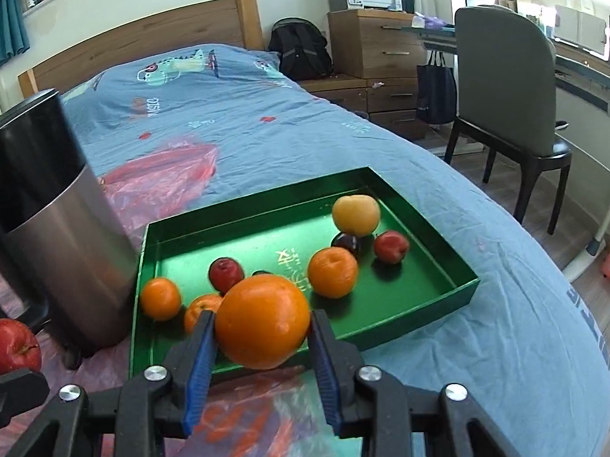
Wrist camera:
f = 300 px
A grasp on the orange at (263, 316) requires a jaw opening of about 34 mm.
Of the green tray and the small apple at (391, 245), the more distant from the viewpoint is the green tray.
From the lens, the orange at (263, 316) is about 102 mm away.
